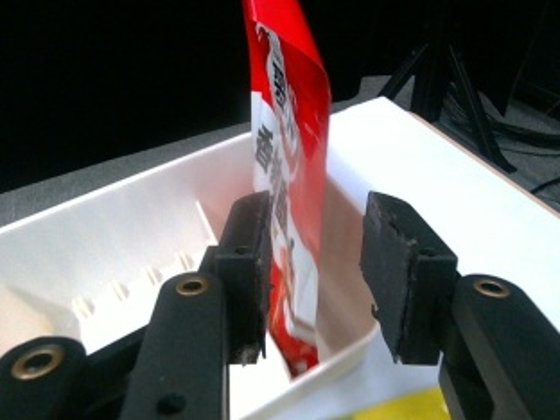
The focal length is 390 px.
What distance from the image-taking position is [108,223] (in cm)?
24.1

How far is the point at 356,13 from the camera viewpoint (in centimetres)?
117.8

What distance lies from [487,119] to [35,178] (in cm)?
139.4

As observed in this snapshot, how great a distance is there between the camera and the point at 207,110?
1210 mm

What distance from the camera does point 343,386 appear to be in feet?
0.754

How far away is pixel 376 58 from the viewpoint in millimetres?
1316

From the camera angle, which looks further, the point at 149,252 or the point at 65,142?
the point at 65,142

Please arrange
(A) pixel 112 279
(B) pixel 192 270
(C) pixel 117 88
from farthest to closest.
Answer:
1. (C) pixel 117 88
2. (B) pixel 192 270
3. (A) pixel 112 279

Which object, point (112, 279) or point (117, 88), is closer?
point (112, 279)

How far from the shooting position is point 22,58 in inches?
35.71

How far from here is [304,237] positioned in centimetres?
13.6

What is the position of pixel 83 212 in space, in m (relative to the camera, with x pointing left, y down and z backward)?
(0.116, 0.002, -0.229)

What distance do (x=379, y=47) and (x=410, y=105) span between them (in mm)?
258

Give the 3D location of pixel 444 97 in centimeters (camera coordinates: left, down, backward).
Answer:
(-57.9, -39.6, -137.0)

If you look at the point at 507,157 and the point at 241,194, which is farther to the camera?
the point at 507,157

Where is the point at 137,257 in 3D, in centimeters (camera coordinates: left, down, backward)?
(9.9, 3.3, -26.9)

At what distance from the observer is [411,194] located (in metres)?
0.332

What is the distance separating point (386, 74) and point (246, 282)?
145.0 cm

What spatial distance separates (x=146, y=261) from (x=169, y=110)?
0.971m

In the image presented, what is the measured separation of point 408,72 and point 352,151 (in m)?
1.045

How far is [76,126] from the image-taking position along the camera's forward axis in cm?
107.4

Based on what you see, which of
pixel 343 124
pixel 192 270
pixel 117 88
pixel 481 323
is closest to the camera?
pixel 481 323

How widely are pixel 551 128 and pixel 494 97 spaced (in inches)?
10.03
